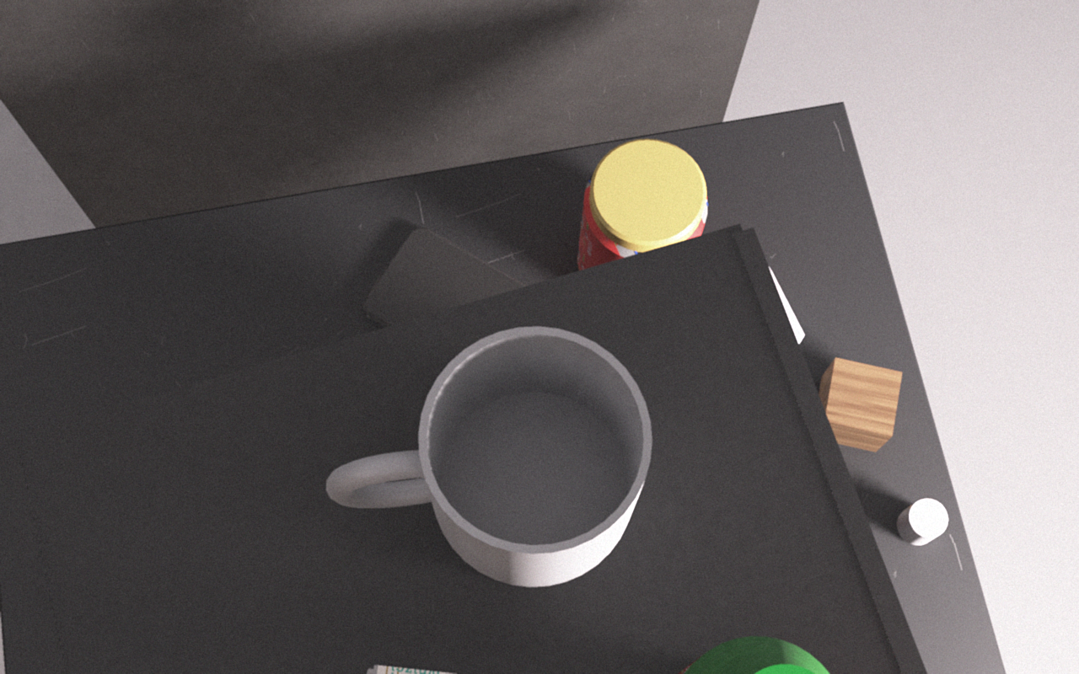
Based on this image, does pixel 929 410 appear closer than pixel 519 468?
No

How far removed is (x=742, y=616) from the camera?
1.834ft

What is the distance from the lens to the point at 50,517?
0.567m

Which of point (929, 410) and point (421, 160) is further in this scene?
point (421, 160)

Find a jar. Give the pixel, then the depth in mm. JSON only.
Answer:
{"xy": [641, 201], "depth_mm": 837}

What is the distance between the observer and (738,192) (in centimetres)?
97.0

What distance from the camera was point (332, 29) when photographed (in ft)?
3.664

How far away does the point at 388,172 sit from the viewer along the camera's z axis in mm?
1382

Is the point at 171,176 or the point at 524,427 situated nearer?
the point at 524,427

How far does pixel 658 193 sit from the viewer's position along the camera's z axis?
33.03 inches

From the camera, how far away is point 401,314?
931mm

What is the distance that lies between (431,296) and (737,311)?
37.1 cm

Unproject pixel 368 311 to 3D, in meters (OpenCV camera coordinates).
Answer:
(-0.111, -0.017, 0.931)

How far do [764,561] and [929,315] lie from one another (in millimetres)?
1389

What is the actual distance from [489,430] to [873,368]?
38.8 centimetres

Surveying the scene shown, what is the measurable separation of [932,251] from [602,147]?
1.049m

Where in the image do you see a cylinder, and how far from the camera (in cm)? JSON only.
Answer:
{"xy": [922, 521], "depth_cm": 87.3}

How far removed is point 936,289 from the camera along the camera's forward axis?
1894 millimetres

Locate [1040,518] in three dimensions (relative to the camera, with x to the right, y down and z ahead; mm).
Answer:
(632, 229, 1802)
